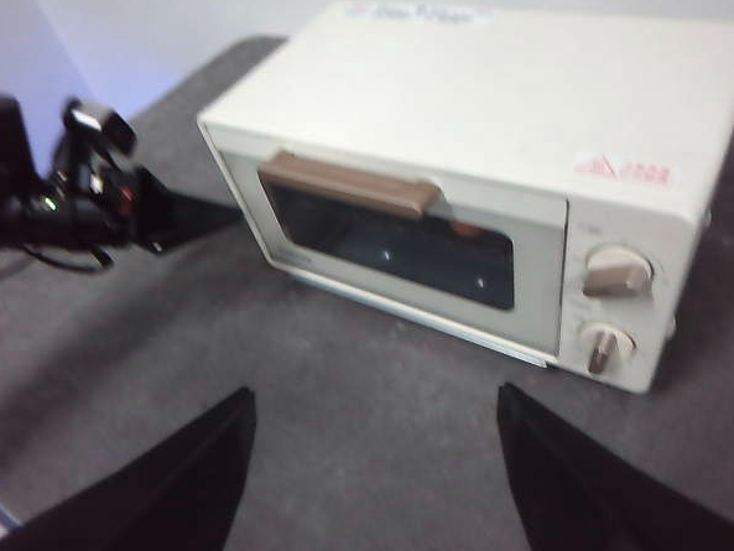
Which is farther from the spot the photo was taken from, point (638, 5) or the oven located at (464, 98)? -> Of point (638, 5) and the oven located at (464, 98), the one farther from the camera is point (638, 5).
Please determine how far apart the oven located at (464, 98) and the point located at (464, 230) are. -> The straight-line distance between the oven located at (464, 98) and the point located at (464, 230) is 9.1 centimeters.
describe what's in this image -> A cream toaster oven with a brown handle and two knobs sits on a dark grey surface, with black robot hardware at the left and two dark gripper fingers at the bottom.
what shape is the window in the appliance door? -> It's a wide rectangle with rounded corners.
Depth-wise, which is further back, point (633, 149) or point (47, 229)? -> From the camera's viewpoint, the farther of point (633, 149) and point (47, 229) is point (47, 229).
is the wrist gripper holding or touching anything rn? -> No, nothing between the fingers
